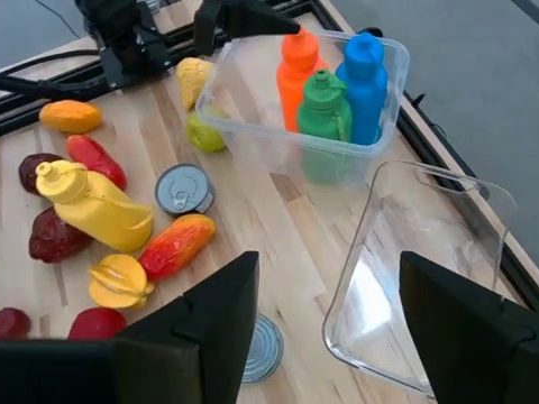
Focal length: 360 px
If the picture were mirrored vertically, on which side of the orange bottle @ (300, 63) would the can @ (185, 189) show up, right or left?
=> left
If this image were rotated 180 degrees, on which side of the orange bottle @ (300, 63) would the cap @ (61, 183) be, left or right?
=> right
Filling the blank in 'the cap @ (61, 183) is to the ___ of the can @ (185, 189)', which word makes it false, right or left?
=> right
